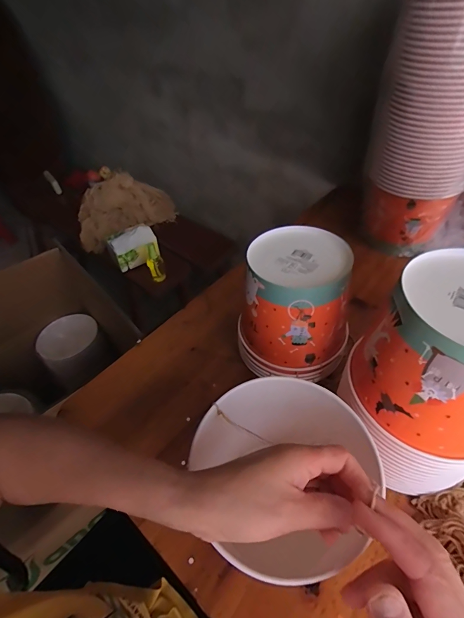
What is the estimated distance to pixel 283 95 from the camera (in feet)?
2.659

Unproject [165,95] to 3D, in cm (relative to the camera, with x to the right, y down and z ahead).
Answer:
(-22.1, -71.0, 109.7)

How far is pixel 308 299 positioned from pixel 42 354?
79.2 centimetres

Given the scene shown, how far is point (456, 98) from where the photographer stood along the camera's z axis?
0.458 meters

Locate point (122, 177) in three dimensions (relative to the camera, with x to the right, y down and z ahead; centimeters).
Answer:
(-36.0, -43.3, 108.5)

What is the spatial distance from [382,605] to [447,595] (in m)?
0.038

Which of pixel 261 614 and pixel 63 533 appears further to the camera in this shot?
pixel 63 533

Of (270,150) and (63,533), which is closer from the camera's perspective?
(63,533)

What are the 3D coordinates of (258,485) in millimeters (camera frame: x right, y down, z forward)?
(18, 117, 219)

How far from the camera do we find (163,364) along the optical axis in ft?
1.690

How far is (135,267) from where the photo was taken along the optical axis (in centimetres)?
99.5

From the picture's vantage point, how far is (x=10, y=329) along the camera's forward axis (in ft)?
2.805

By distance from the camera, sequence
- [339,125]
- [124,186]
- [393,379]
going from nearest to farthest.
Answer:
[393,379], [339,125], [124,186]

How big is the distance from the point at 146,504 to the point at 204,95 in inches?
48.48

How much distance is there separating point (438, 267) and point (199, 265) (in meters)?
0.780

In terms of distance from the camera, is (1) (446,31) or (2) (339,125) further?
(2) (339,125)

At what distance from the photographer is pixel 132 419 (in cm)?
47.0

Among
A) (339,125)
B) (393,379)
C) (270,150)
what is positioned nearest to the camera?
(393,379)

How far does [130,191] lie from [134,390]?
831mm

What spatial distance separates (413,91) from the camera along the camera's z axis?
1.579 ft

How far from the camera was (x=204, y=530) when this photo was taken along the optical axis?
0.218 meters

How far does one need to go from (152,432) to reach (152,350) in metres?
0.124

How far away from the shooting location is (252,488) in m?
0.218
